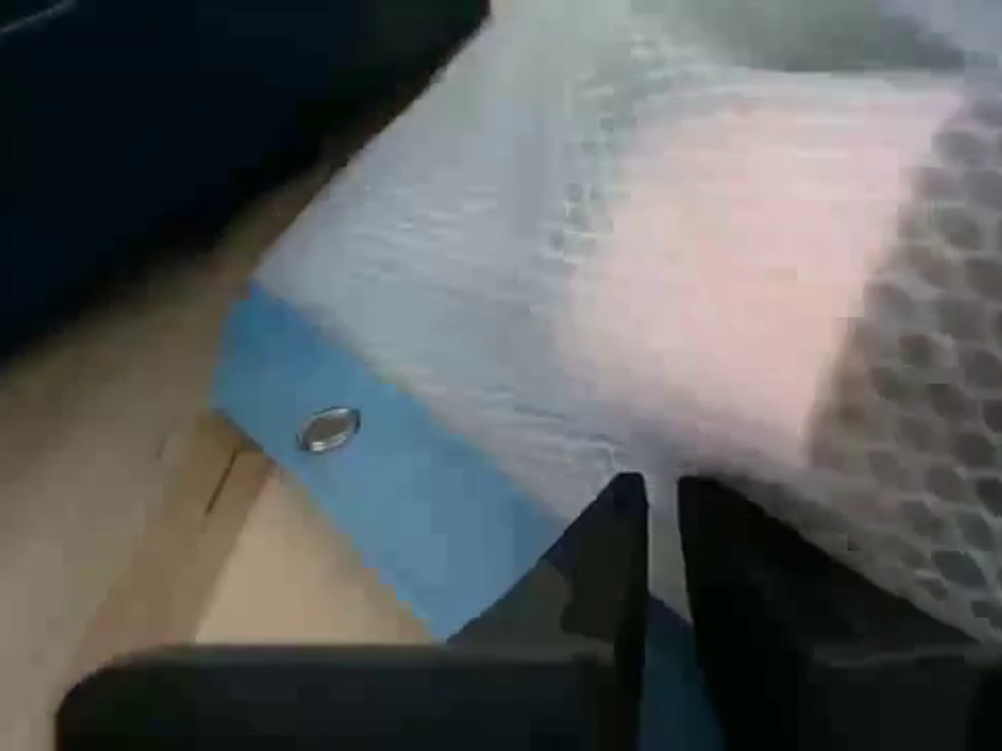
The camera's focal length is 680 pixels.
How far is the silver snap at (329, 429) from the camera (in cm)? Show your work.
Real span ≈ 1.4 cm
Edges: (300, 444), (359, 414)
Span in the image = √((359 − 300)² + (444 − 414)²) = 66 px
Distance = focal length × real span ÷ span in the image = 680 × 1.4 ÷ 66 = 14.4 cm
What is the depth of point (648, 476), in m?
0.115
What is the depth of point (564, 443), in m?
0.122
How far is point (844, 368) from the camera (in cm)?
9.6
